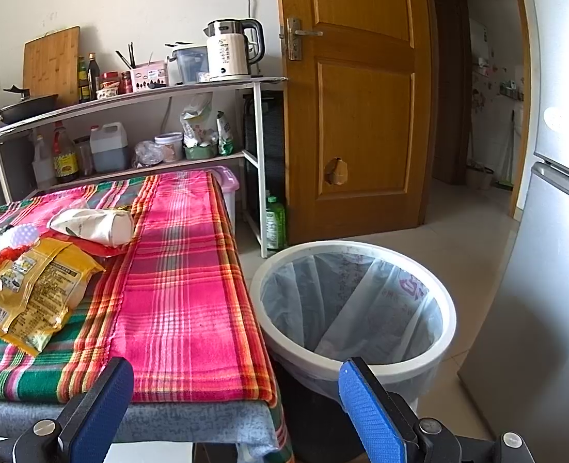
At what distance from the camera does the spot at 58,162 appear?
44.1 in from the camera.

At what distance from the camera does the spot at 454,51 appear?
87.1 in from the camera.

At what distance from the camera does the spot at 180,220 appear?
16.6 in from the camera.

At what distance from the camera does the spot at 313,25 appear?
42.3 in from the camera.

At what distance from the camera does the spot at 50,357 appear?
7.1 in from the camera.

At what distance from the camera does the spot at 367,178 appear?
56.7 in from the camera.

